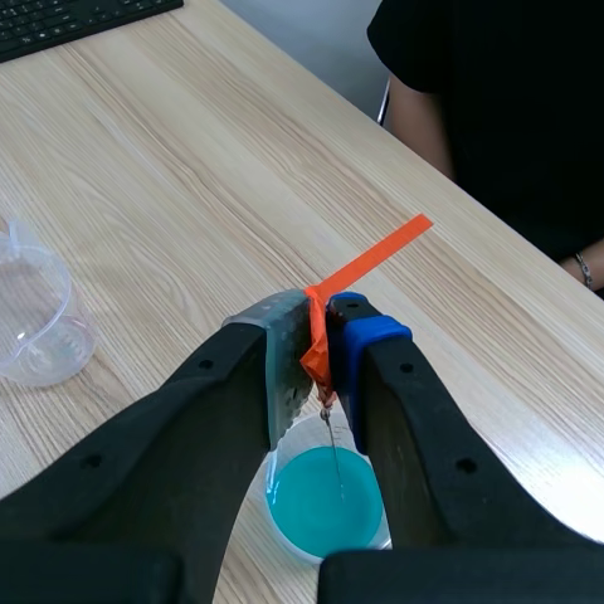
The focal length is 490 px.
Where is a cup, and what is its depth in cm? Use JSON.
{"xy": [24, 321], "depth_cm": 42.2}
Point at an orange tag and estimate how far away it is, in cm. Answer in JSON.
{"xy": [315, 361], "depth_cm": 11.5}
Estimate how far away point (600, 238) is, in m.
0.649
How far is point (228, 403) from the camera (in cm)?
8.7
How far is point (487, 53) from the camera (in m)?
0.557
